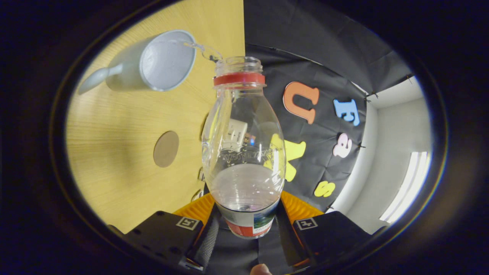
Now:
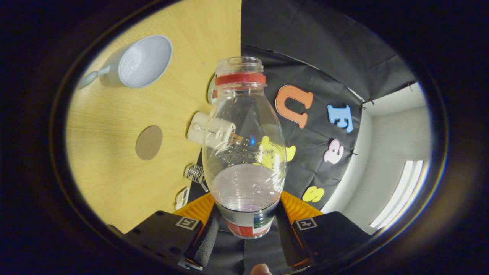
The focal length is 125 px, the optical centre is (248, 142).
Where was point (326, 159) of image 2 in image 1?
[335, 153]
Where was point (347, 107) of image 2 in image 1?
[352, 101]
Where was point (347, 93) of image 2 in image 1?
[352, 87]
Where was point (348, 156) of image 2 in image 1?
[356, 149]
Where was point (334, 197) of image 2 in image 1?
[344, 191]
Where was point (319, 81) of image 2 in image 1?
[324, 77]
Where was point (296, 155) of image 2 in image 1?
[306, 150]
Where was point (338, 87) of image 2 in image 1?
[342, 82]
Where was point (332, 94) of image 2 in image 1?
[337, 89]
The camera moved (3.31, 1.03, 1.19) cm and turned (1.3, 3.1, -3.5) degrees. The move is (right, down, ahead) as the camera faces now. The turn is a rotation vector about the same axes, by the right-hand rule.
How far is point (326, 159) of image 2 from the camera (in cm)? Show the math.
Match in image 1: (335, 153)
Lens distortion: too large to triangulate
Estimated depth ≈ 95.8 cm
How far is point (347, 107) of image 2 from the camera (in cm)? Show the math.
Match in image 1: (352, 101)
Lens distortion: too large to triangulate
Estimated depth ≈ 95.6 cm
